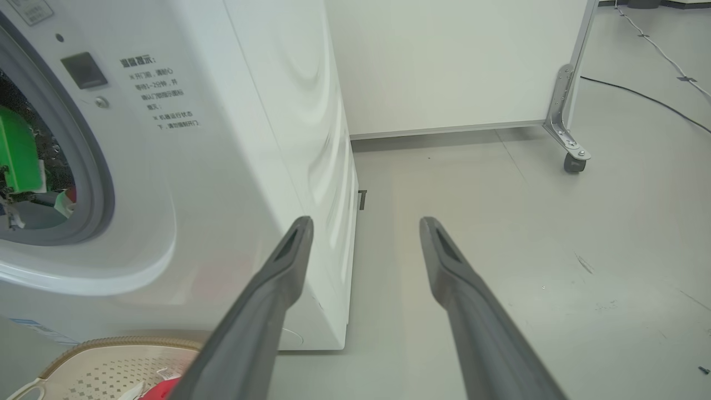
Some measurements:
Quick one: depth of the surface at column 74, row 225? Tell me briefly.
11.5 inches.
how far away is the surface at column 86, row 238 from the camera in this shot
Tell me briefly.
The camera is 12.1 inches from the surface at column 86, row 238.
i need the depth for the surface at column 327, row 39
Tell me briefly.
Roughly 21.8 inches from the viewpoint.
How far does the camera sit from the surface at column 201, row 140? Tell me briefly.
Looks like 7.7 inches.
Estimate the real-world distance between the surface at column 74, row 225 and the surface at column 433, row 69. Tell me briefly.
About 32.1 inches, straight-line.
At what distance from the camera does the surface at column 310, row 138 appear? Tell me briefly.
14.7 inches.
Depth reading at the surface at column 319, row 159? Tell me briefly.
The surface at column 319, row 159 sits about 16.1 inches away.
